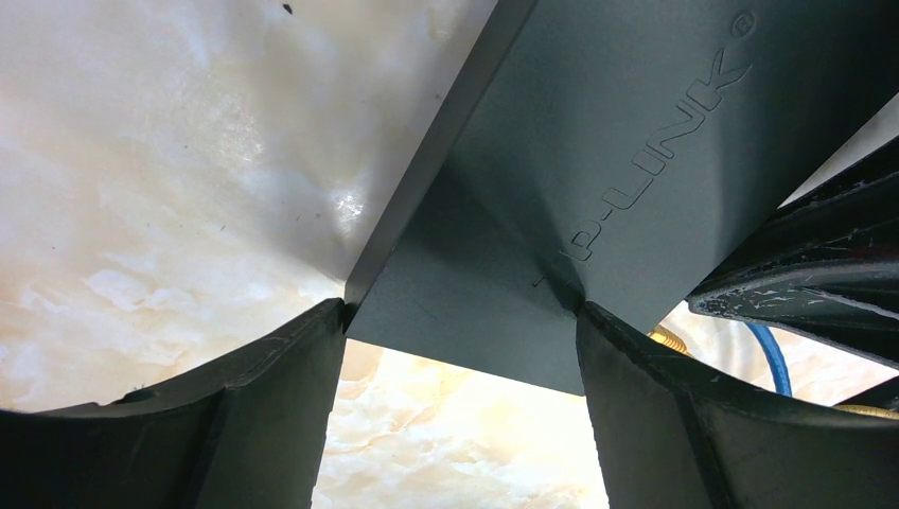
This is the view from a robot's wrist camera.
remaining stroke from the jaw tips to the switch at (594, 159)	0.5 in
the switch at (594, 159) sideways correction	1.4 in right
